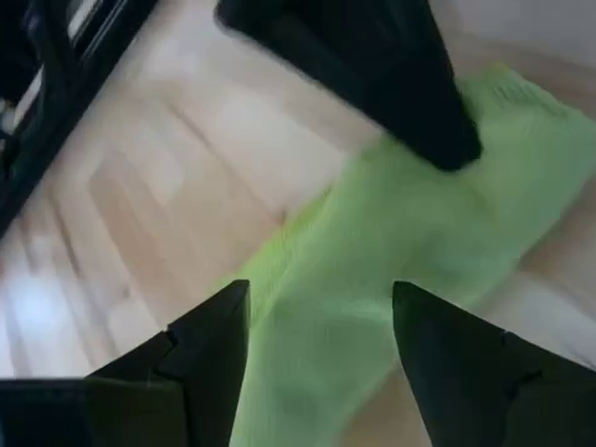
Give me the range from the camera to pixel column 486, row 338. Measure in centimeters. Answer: 7.2 centimeters
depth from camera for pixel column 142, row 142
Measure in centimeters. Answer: 29.4 centimeters
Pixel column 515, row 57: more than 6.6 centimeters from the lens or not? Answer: yes
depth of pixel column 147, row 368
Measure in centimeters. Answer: 5.9 centimeters
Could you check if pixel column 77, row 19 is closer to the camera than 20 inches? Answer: yes
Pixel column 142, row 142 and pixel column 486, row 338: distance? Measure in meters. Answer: 0.280 meters
